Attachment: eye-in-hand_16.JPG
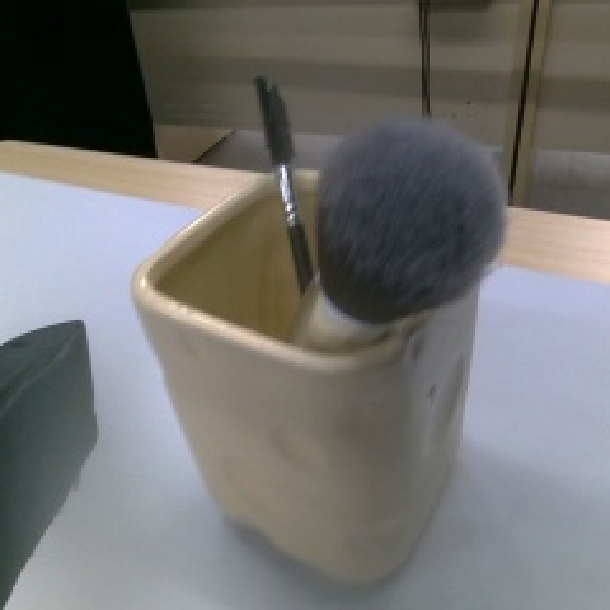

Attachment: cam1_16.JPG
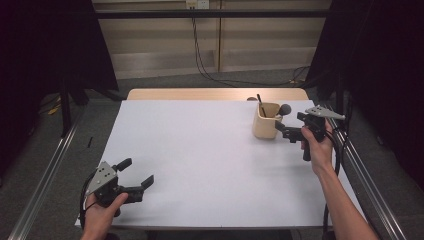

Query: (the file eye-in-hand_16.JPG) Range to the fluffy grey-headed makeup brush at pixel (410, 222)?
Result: 3.4 in
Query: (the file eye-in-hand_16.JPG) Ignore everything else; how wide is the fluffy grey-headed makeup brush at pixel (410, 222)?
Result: 1.2 in
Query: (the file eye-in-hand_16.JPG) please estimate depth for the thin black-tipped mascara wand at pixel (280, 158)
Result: 7.4 in
